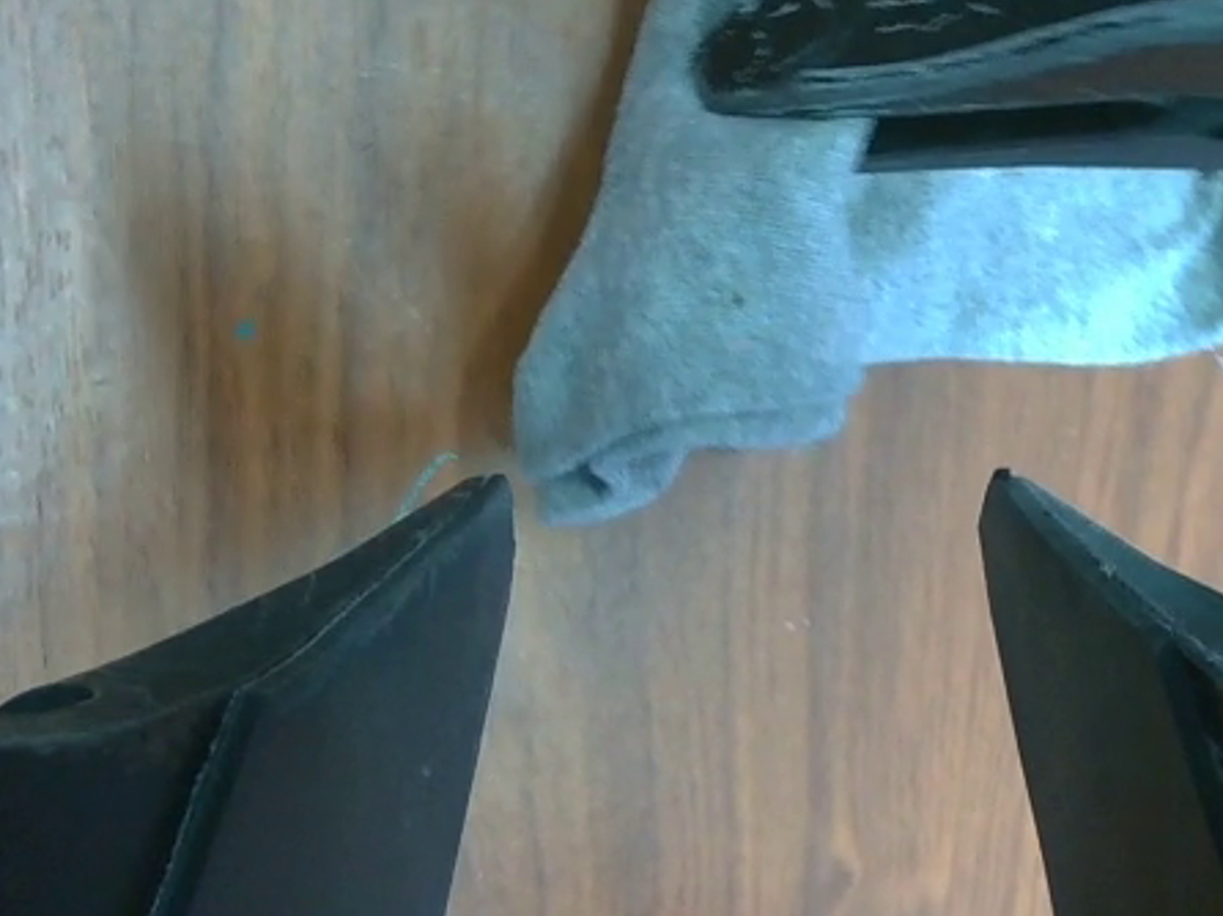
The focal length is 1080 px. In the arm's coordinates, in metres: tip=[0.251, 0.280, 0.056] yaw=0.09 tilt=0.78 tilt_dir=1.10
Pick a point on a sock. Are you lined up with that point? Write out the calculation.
Sock: pixel (788, 300)
Going straight down, the gripper lands at: (630, 421)
Offset right in the picture: about 0.006 m
Offset up in the picture: about 0.027 m
Picture right, in the arm's axes = (cos(yaw), sin(yaw)) = (cos(0.09), sin(0.09)) = (0.996, 0.090)
Picture up, in the arm's axes = (-sin(yaw), cos(yaw)) = (-0.090, 0.996)
Move = offset right * picture right + offset up * picture up = 0.006 * (0.996, 0.090) + 0.027 * (-0.090, 0.996) = (0.004, 0.027) m
New position = tip + move = (0.251, 0.280) + (0.004, 0.027) = (0.255, 0.307) m
Length of the move = sqrt(0.004^2 + 0.027^2) = 0.027 m
Lined up (within 0.02 m)? 0.027 >= 0.02, so no
